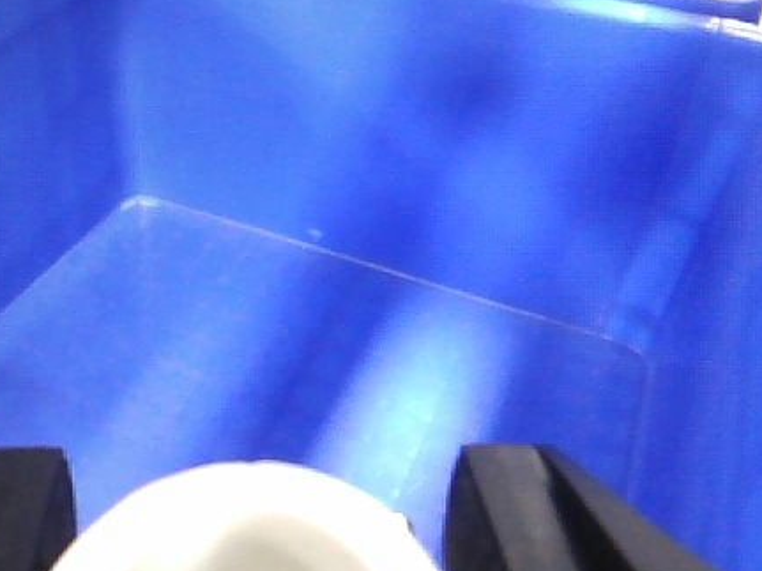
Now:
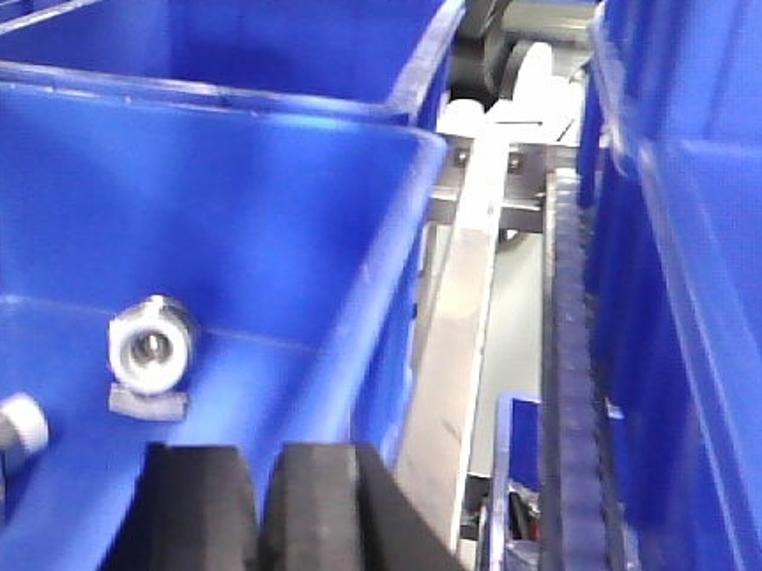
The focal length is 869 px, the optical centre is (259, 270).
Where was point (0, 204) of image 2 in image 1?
[140, 85]
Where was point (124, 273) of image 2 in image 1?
[295, 189]
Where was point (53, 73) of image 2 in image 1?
out of view
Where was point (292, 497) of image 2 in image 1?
on the gripper
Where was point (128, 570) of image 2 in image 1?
on the gripper
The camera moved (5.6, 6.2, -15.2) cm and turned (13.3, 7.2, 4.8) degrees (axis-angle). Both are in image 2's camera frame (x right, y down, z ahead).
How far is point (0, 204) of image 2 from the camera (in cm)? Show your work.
In image 1: (140, 85)
Lens distortion: small
Corrected for the turn = (140, 85) rotated by (-13.3, -7.2, -4.8) degrees = (23, 303)
Shift in y = 303 - 204 = 99 px
Pixels from centre = 303 - 270 = 33 px
Depth = (focal length * move down - pixels from centre * move ahead) / shift = (869 * 6.2 - 33 * (-15.2)) / 99 = (5387.8 - (-501.6)) / 99 = 5889.4 / 99 = 59.5 cm
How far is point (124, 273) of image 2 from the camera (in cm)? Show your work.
In image 1: (295, 189)
Lens distortion: small
Corrected for the turn = (295, 189) rotated by (-13.3, -7.2, -4.8) degrees = (187, 394)
Shift in y = 394 - 273 = 121 px
Pixels from centre = 394 - 270 = 124 px
Depth = (focal length * move down - pixels from centre * move ahead) / shift = (869 * 6.2 - 124 * (-15.2)) / 121 = (5387.8 - (-1884.8)) / 121 = 7272.6 / 121 = 60.1 cm
